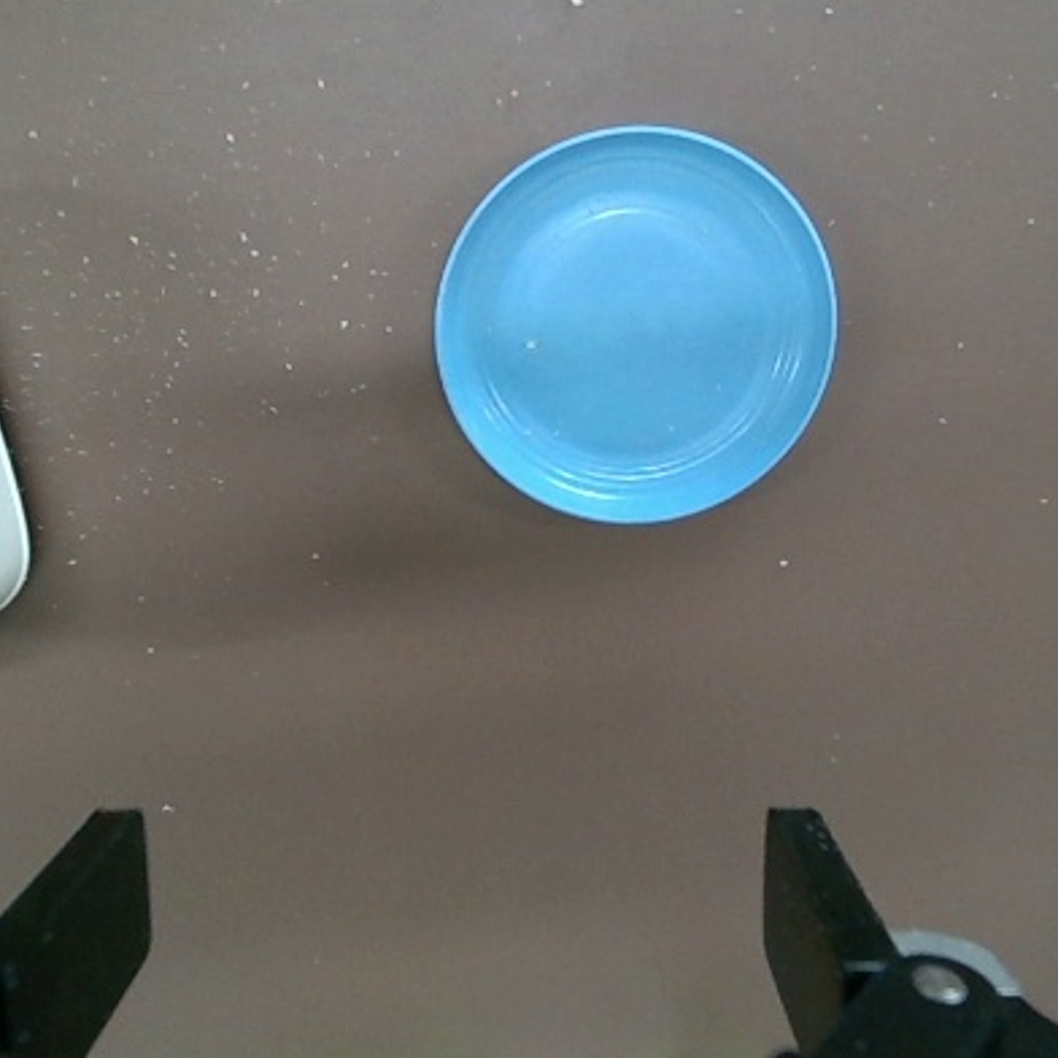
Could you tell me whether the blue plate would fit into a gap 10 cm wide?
no
